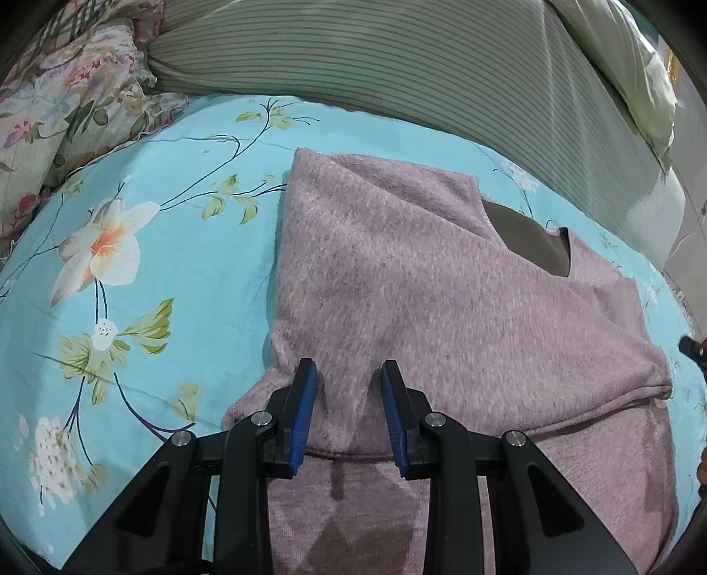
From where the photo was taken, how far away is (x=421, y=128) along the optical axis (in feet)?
0.975

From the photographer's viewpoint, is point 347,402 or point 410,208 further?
point 410,208

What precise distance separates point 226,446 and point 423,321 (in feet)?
0.408

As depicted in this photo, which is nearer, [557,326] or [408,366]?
[408,366]

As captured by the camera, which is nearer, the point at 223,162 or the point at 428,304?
the point at 428,304

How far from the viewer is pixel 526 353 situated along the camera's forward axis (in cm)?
16.4

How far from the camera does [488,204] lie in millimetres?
243

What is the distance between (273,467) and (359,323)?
9.1cm

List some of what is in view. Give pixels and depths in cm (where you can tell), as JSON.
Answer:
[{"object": "floral quilt", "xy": [66, 102]}, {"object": "blue floral bedsheet", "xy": [168, 265], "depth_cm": 14.1}, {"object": "pink fuzzy sweater", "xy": [442, 283], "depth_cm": 17.3}, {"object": "striped grey-green bolster", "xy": [376, 58]}]

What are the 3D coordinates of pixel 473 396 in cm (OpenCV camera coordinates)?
(7.1, 5.7, 13.6)

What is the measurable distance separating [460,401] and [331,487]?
3.21 inches

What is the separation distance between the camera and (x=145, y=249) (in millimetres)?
144

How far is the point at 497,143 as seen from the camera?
0.312 metres

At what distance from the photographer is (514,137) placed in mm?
298

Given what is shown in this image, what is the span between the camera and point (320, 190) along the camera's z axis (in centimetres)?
19.0

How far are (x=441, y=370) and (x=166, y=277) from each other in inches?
6.65

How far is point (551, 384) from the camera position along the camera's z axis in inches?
6.05

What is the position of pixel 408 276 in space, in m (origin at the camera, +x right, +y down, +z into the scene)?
(0.038, -0.012, 0.167)
